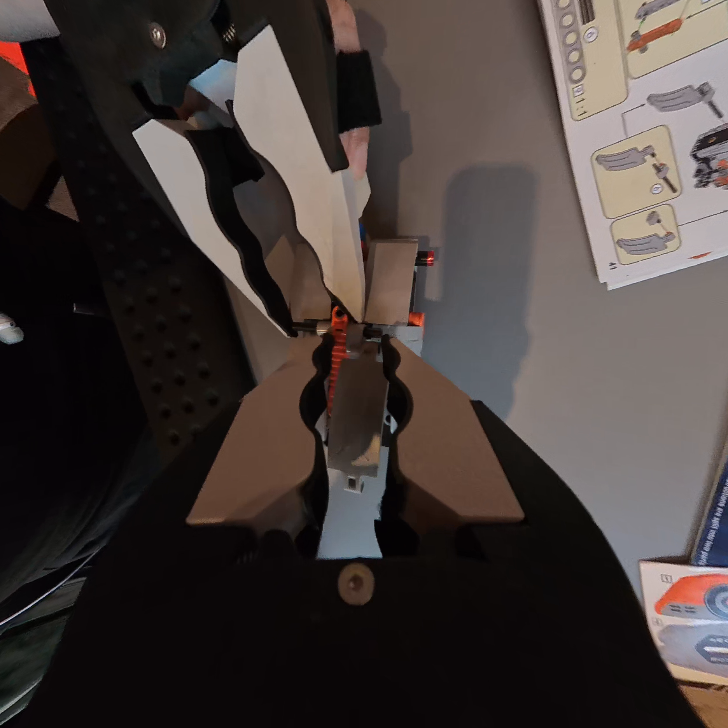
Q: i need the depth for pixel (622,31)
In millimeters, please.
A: 154
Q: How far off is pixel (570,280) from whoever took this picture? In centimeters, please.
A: 17.8
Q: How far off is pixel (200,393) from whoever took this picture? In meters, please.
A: 0.234
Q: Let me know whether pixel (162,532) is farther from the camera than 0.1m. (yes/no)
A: no
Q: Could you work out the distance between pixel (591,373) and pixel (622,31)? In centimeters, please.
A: 16.9
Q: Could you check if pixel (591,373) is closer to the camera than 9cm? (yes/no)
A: no
